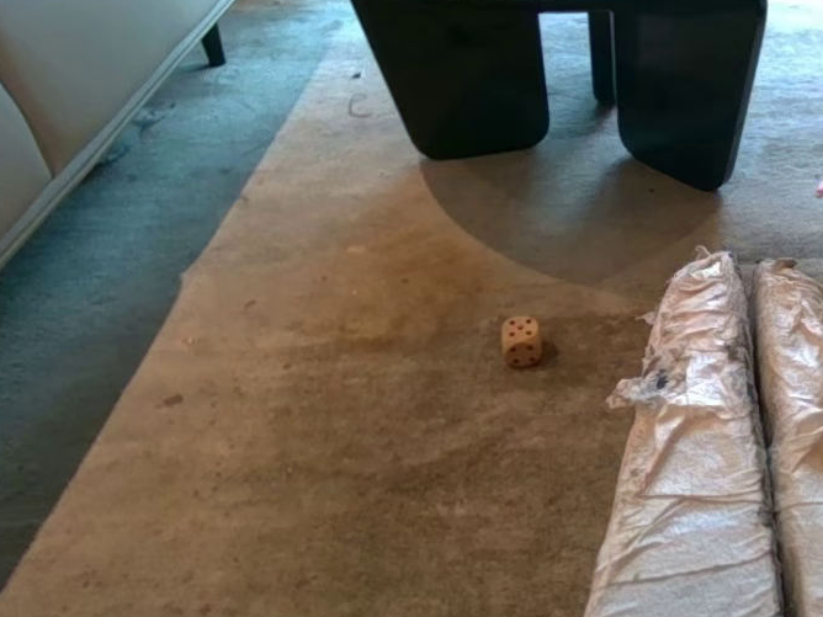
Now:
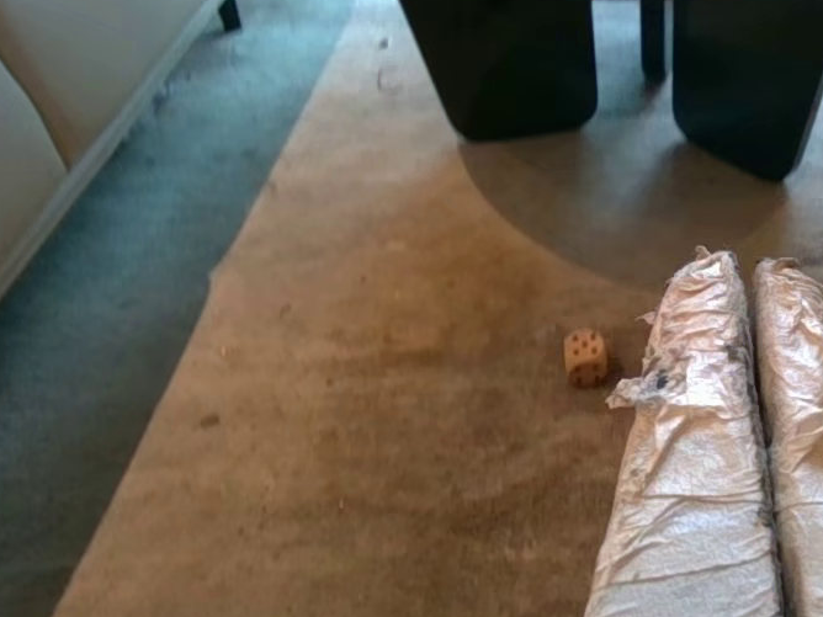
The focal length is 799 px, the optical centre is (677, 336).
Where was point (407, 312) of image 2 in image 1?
[362, 305]
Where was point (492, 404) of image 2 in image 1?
[435, 383]
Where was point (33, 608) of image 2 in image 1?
[0, 561]
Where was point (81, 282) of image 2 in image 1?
[62, 282]
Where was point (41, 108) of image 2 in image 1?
[29, 118]
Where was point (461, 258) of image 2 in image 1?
[415, 259]
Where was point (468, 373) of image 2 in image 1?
[415, 357]
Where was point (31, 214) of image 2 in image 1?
[16, 212]
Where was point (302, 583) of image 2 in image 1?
[249, 537]
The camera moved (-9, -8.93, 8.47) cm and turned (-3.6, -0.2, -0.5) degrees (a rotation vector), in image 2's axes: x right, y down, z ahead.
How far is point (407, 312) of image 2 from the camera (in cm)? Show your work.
Match in image 1: (362, 305)
Lens distortion: small
Corrected for the turn = (362, 305) rotated by (3.6, 0.2, 0.5) degrees = (364, 252)
Shift in y = 252 − 312 = -60 px
Pixels from centre = 252 − 336 = -84 px
Depth = (focal length × move down − pixels from centre × move ahead) ÷ shift = (799 × (-8.93) − (-84) × 8.47) ÷ (-60) = (-7135.07 − (-711.48)) ÷ (-60) = -6423.59 ÷ (-60) = 107.1 cm
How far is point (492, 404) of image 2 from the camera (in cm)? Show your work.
Match in image 1: (435, 383)
Lens distortion: small
Corrected for the turn = (435, 383) rotated by (3.6, 0.2, 0.5) degrees = (438, 331)
Shift in y = 331 − 404 = -73 px
Pixels from centre = 331 − 336 = -5 px
Depth = (focal length × move down − pixels from centre × move ahead) ÷ shift = (799 × (-8.93) − (-5) × 8.47) ÷ (-73) = (-7135.07 − (-42.35)) ÷ (-73) = -7092.72 ÷ (-73) = 97.2 cm
